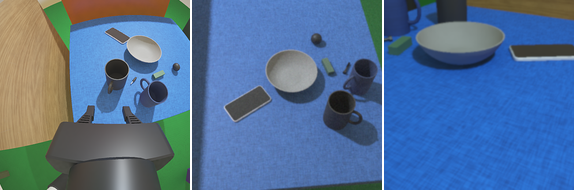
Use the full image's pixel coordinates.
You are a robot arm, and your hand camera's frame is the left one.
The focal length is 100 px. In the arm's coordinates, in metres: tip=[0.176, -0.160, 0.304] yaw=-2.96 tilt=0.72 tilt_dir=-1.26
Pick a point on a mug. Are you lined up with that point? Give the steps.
Mug: pixel (116, 72)
Spot straight below the gripper: (111, 115)
Offset right in the picture ≈ 0.023 m
Offset up in the picture ≈ 0.187 m
Picture right, in the arm's axes = (cos(yaw), sin(yaw)) = (cos(-2.96), sin(-2.96)) = (-0.984, -0.181)
Picture up, in the arm's axes = (-sin(yaw), cos(yaw)) = (0.181, -0.984)
Move = offset right × picture right + offset up × picture up = 0.023 × (-0.984, -0.181) + 0.187 × (0.181, -0.984) = (0.011, -0.188) m
Goal = tip + move = (0.176, -0.160) + (0.011, -0.188) = (0.187, -0.348) m
Distance to move = √(0.011² + (-0.188)²) = 0.188 m
Lined up (within 0.02 m)? 0.188 ≥ 0.02, so no
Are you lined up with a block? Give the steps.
Block: pixel (158, 74)
Spot straight below the gripper: (111, 115)
Offset right in the picture ≈ 0.218 m
Offset up in the picture ≈ 0.175 m
Picture right, in the arm's axes = (cos(yaw), sin(yaw)) = (cos(-2.96), sin(-2.96)) = (-0.984, -0.181)
Picture up, in the arm's axes = (-sin(yaw), cos(yaw)) = (0.181, -0.984)
Move = offset right × picture right + offset up × picture up = 0.218 × (-0.984, -0.181) + 0.175 × (0.181, -0.984) = (-0.183, -0.212) m
Goal = tip + move = (0.176, -0.160) + (-0.183, -0.212) = (-0.007, -0.372) m
Distance to move = √((-0.183)² + (-0.212)²) = 0.280 m
Lined up (within 0.02 m)? 0.280 ≥ 0.02, so no
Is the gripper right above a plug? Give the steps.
Plug: pixel (133, 80)
Spot straight below the gripper: (111, 115)
Offset right in the picture ≈ 0.100 m
Offset up in the picture ≈ 0.149 m
Picture right, in the arm's axes = (cos(yaw), sin(yaw)) = (cos(-2.96), sin(-2.96)) = (-0.984, -0.181)
Picture up, in the arm's axes = (-sin(yaw), cos(yaw)) = (0.181, -0.984)
Move = offset right × picture right + offset up × picture up = 0.100 × (-0.984, -0.181) + 0.149 × (0.181, -0.984) = (-0.071, -0.165) m
Goal = tip + move = (0.176, -0.160) + (-0.071, -0.165) = (0.105, -0.325) m
Distance to move = √((-0.071)² + (-0.165)²) = 0.180 m
Lined up (within 0.02 m)? 0.180 ≥ 0.02, so no
